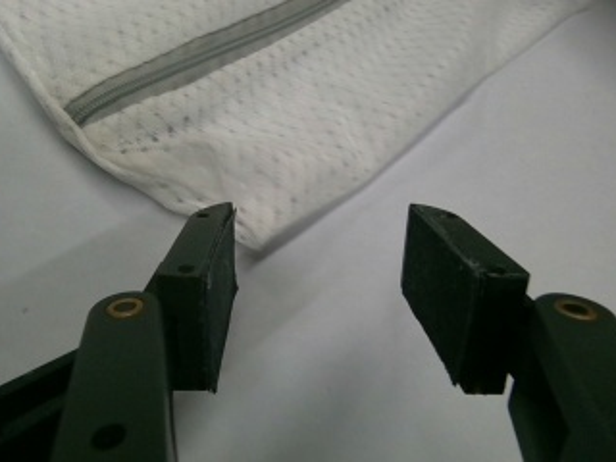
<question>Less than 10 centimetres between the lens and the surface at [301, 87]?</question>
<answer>No</answer>
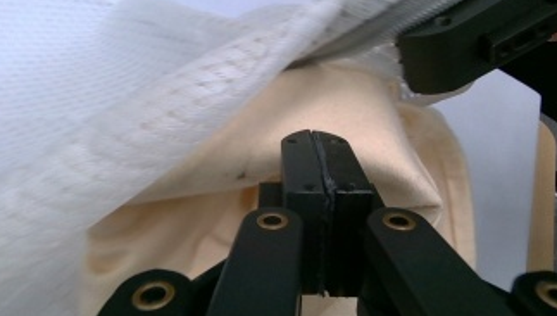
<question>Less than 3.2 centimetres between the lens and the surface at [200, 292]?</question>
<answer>No</answer>
